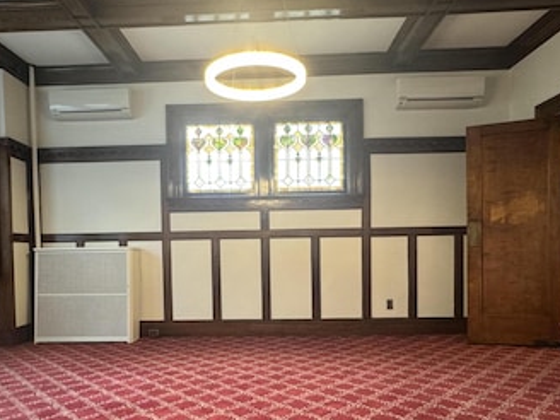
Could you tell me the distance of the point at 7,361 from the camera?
163 inches

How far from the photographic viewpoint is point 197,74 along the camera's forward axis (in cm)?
556

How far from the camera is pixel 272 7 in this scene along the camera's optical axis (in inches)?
164

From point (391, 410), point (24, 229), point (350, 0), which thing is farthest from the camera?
point (24, 229)

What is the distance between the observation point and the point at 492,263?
4845 mm

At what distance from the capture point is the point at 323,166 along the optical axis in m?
5.67

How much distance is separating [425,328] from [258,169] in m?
2.67

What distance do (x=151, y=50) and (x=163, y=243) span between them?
6.94 feet

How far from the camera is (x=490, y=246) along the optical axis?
4.86 metres

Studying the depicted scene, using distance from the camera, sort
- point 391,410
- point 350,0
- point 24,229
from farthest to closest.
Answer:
point 24,229
point 350,0
point 391,410

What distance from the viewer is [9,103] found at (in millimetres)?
5159

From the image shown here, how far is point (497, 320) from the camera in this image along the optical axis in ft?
15.7

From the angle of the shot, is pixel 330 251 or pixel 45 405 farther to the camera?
pixel 330 251

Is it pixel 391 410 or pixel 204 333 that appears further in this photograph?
pixel 204 333

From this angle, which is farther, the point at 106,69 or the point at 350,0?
the point at 106,69

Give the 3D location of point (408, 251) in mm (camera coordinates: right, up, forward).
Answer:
(1482, -522, 5501)

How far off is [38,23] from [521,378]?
16.3 feet

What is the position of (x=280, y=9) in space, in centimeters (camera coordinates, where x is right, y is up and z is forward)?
(-1, 165, 419)

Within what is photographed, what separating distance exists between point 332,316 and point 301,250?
0.86 metres

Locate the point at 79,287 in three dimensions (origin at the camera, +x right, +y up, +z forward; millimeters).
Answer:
(-2275, -898, 5103)

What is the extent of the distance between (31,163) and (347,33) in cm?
380

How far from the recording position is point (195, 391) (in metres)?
3.18

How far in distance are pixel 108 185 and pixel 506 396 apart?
15.1 ft
